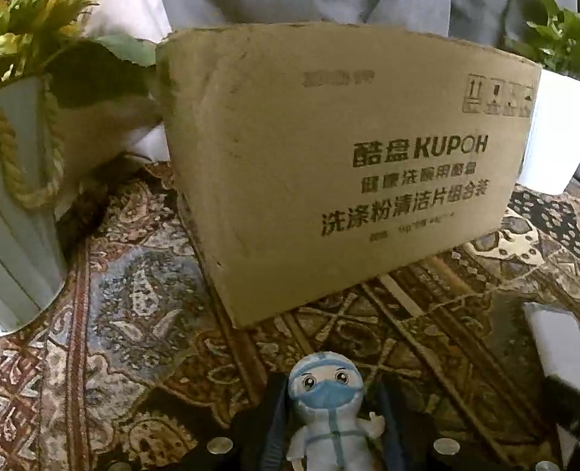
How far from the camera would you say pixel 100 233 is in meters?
0.289

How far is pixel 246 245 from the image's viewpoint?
0.503 feet

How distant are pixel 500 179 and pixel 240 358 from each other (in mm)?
213

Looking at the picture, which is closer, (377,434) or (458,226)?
(377,434)

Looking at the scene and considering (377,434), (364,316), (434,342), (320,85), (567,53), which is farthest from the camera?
(567,53)

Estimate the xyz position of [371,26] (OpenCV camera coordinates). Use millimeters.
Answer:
(30, -88, 120)

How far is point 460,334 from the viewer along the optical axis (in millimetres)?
170

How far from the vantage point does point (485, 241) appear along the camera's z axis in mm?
246

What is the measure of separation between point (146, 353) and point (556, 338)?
237mm

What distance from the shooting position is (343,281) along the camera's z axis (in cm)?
19.7

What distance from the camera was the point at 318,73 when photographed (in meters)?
0.123

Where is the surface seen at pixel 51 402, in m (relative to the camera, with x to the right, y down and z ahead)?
(-0.142, 0.086, 0.144)

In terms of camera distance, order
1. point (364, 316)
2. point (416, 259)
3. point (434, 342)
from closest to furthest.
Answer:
point (434, 342), point (364, 316), point (416, 259)

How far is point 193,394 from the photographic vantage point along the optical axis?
5.92 inches

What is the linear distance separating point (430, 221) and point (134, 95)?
0.298 m

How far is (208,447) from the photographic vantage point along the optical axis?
0.071m

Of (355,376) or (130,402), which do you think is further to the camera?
(130,402)

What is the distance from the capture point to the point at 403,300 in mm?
196

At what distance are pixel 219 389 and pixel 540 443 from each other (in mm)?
162

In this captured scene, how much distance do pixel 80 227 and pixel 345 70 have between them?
0.931 ft

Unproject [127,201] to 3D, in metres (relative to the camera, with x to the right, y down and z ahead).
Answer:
(-0.171, -0.041, 0.331)

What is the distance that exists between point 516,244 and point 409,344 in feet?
0.514

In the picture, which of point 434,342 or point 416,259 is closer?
point 434,342
